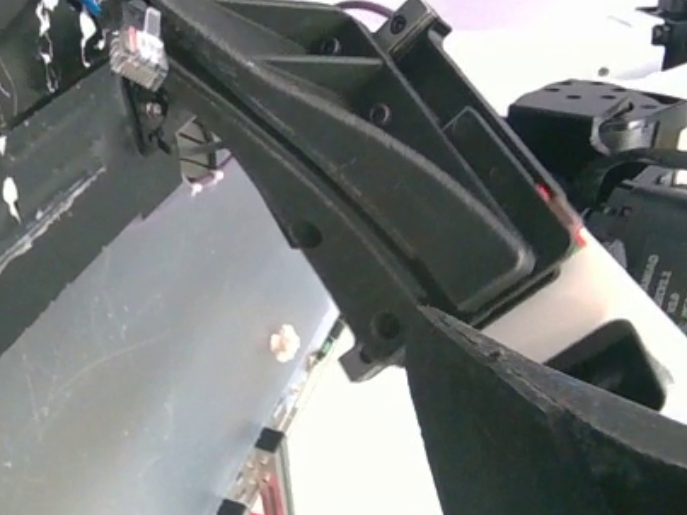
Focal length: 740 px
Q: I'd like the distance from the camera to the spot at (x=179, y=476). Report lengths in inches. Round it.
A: 27 inches
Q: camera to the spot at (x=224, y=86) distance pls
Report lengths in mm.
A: 187 millimeters
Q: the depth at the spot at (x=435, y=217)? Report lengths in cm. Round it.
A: 20 centimeters
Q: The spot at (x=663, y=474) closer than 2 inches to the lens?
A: No
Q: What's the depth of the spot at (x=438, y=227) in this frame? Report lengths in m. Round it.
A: 0.20 meters
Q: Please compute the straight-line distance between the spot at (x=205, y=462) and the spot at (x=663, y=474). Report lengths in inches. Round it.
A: 28 inches
